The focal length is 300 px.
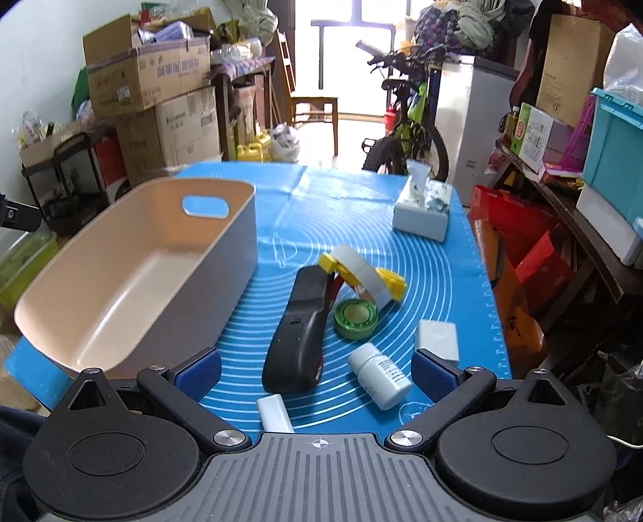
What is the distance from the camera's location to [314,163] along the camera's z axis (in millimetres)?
1861

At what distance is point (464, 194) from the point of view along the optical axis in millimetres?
1435

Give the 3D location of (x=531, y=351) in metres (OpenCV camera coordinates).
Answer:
(0.536, 0.173, 0.615)

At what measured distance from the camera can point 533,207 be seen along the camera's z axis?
0.875 meters

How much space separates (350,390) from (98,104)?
118.4 cm

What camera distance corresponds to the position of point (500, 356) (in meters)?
0.304

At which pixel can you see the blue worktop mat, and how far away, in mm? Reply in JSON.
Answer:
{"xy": [342, 209], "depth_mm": 534}

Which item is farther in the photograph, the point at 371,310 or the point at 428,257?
the point at 428,257

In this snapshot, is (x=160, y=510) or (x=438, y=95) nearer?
(x=160, y=510)

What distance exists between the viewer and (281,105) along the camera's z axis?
6.019 feet

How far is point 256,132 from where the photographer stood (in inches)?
67.69

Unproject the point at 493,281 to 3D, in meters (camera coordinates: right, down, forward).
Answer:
(0.395, -0.003, 0.609)

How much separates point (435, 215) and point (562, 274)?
555 mm

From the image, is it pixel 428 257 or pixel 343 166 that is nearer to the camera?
pixel 428 257

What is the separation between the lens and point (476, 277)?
1.327 ft

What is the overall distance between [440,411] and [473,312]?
0.334m

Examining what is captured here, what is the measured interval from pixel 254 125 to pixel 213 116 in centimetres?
57.7

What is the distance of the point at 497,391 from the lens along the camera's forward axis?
0.257ft
